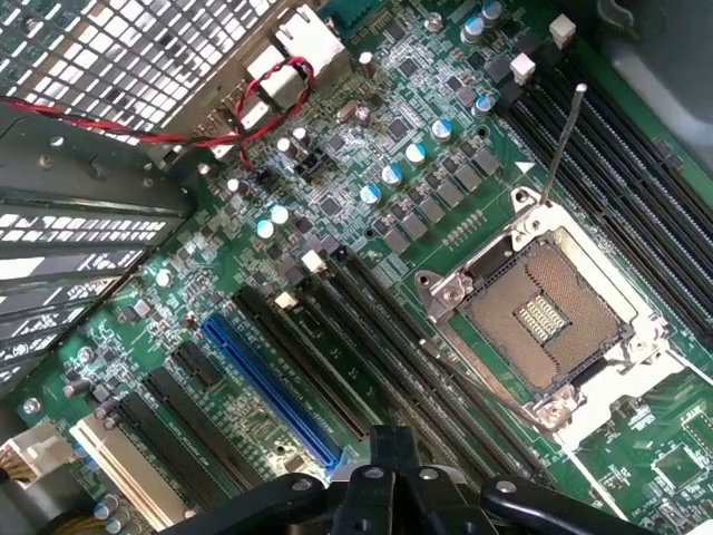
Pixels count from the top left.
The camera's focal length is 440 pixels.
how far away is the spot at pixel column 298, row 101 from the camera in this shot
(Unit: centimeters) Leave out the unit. 19.5
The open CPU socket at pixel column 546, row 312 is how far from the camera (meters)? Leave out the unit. 0.198
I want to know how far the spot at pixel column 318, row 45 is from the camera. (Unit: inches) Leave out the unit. 6.6
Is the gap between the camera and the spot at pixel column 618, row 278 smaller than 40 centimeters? Yep
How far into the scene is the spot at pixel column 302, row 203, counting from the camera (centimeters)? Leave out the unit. 20.4
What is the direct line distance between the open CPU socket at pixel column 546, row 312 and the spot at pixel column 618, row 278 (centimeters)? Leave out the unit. 3.4
